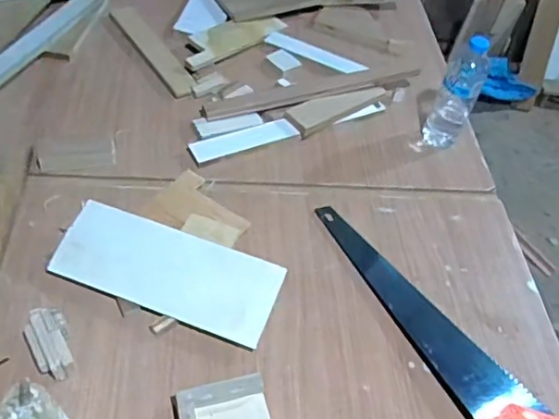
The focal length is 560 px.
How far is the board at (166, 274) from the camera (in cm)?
77.9
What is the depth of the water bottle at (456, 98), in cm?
99.3
